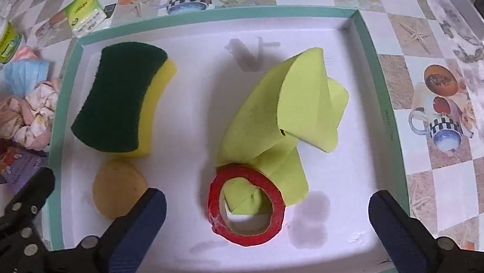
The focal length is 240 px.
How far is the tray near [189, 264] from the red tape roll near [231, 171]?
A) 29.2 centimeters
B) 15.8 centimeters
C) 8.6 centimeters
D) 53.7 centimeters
C
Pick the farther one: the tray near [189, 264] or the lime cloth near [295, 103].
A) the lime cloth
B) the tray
B
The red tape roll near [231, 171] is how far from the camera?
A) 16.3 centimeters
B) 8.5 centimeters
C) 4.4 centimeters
A
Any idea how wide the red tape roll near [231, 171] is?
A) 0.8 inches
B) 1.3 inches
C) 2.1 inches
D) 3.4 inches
C
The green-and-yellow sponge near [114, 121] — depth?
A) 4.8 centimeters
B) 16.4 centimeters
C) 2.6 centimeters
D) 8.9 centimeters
B
